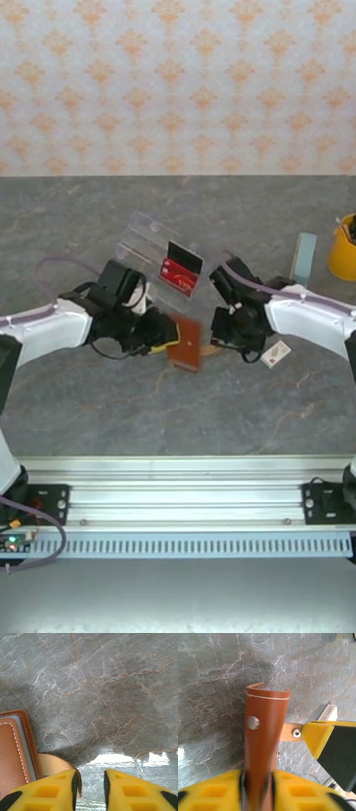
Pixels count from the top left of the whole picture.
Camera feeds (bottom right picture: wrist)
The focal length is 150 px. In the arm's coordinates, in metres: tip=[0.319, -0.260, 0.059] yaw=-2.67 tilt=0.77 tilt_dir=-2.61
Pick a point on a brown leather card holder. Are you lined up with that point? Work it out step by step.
Brown leather card holder: at (266, 729)
Where the gripper would land if it went straight down: (256, 776)
Error right in the image: about -0.001 m
Error up in the image: about 0.036 m
Image right, in the arm's axes = (cos(yaw), sin(yaw)) = (cos(-2.67), sin(-2.67)) = (-0.891, -0.454)
Image up, in the arm's axes = (-sin(yaw), cos(yaw)) = (0.454, -0.891)
Move = error right * image right + error up * image up = -0.001 * (-0.891, -0.454) + 0.036 * (0.454, -0.891) = (0.017, -0.032) m
Goal = tip + move = (0.319, -0.260) + (0.017, -0.032) = (0.336, -0.292) m
Length of the move = sqrt(0.017^2 + (-0.032)^2) = 0.036 m
Lined up (within 0.02 m)? 0.036 >= 0.02, so no
